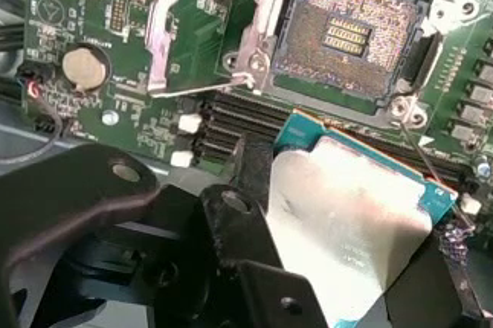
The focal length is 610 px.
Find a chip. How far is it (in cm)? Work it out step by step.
Position in the image: (348, 31)
Edge pixels: (285, 16), (407, 51)
Apparent size = sqrt((407 - 285)^2 + (51 - 16)^2) = 127 px
Actual size: about 5.8 cm
Distance from the camera = focal length * actual size / apparent size = 610 * 5.8 / 127 = 27.9 cm
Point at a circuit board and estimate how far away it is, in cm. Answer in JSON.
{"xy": [452, 20], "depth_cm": 26.8}
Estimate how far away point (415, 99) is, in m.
0.288
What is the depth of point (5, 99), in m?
0.313
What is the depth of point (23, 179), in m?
0.091
